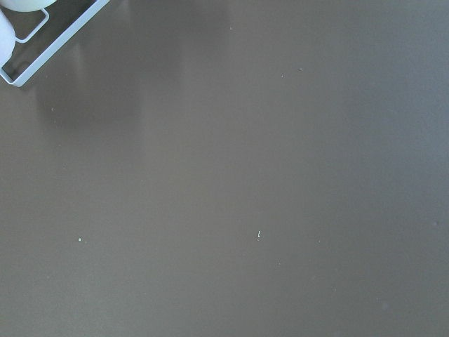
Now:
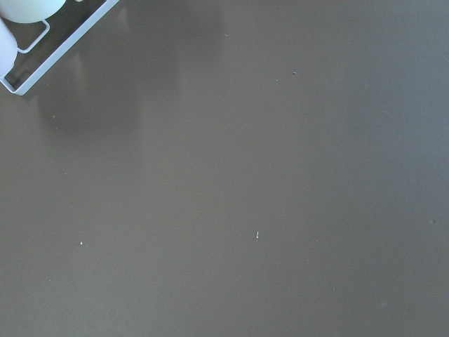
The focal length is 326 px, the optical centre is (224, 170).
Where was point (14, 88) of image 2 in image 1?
[11, 79]
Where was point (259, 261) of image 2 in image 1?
[260, 260]
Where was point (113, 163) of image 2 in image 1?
[113, 159]
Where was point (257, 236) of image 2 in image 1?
[258, 236]
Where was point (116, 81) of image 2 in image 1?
[117, 74]
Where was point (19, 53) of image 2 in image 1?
[17, 42]
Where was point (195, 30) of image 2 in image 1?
[199, 23]
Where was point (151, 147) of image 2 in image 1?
[153, 143]
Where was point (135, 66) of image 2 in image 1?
[137, 59]
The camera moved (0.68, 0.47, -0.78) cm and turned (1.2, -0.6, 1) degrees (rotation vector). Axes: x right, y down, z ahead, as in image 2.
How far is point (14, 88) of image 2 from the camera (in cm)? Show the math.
In image 1: (11, 79)
Lens distortion: small
With the camera's turn undone = (11, 79) rotated by (-1.2, 0.6, -1) degrees = (16, 91)
Shift in y = 91 − 88 = 3 px, too small to triangulate
Depth by eye ≈ 38.0 cm
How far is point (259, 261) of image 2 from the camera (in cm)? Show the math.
In image 1: (260, 260)
Lens distortion: small
With the camera's turn undone = (260, 260) rotated by (-1.2, 0.6, -1) degrees = (265, 267)
Shift in x = 265 − 259 = 6 px, too small to triangulate
Depth by eye ≈ 38.0 cm
